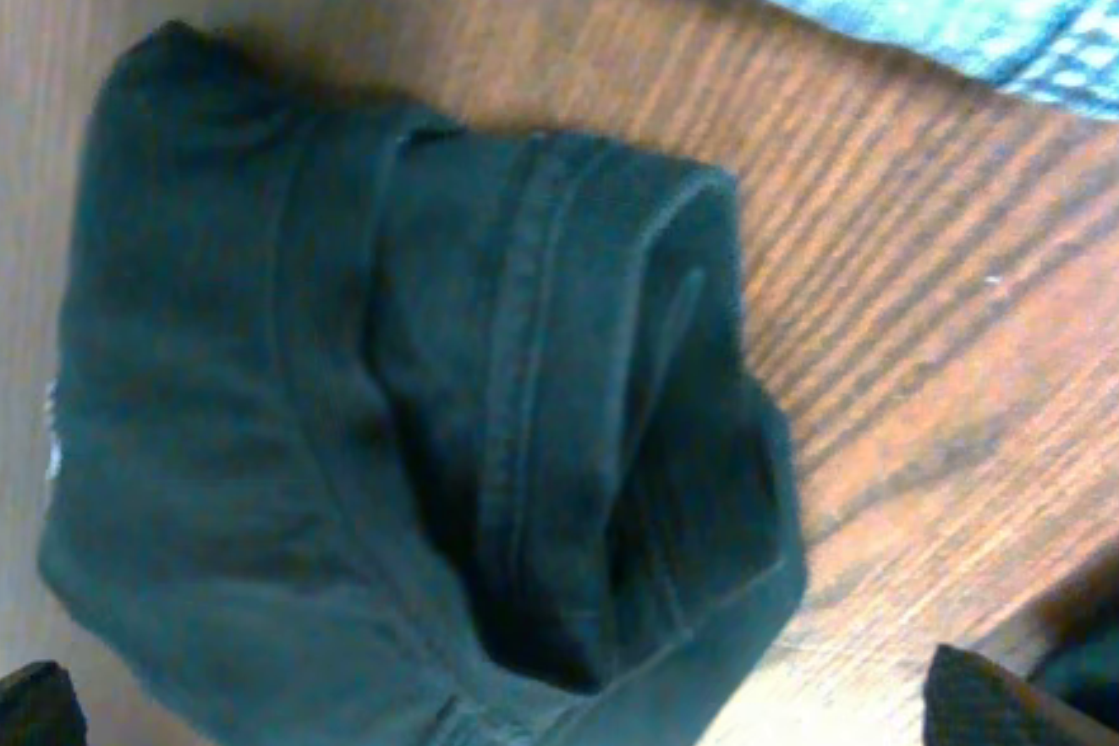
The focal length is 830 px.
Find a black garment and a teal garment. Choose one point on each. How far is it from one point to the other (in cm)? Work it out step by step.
Black garment: at (422, 546), depth ≈ 13.6 cm
Teal garment: at (1105, 31), depth ≈ 7.9 cm
Difference across the image ≈ 9.1 cm
Depth difference = 13.6 − 7.9 = 5.7 cm
Total distance = √(difference across the image² + depth difference²) = √(9.1² + 5.7²) = 10.7 cm
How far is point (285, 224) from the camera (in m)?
0.135
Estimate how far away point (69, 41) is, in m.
0.179
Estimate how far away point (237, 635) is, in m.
0.173
